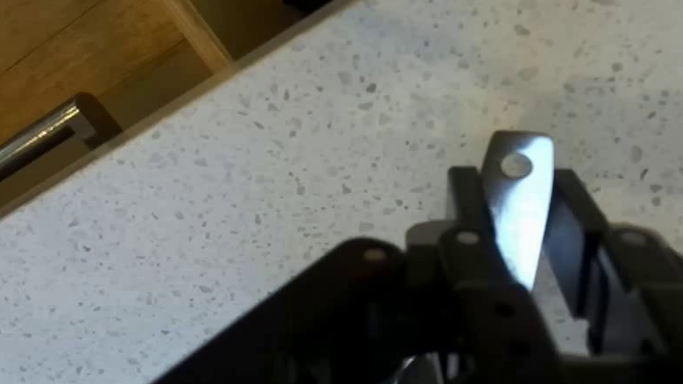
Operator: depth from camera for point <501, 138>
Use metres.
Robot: 0.169
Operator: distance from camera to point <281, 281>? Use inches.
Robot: 10.0
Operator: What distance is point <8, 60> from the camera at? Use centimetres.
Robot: 134.9
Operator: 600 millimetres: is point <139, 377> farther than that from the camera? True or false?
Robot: false
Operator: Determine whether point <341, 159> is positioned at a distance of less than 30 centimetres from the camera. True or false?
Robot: true
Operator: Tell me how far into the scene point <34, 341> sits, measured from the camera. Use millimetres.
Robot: 295
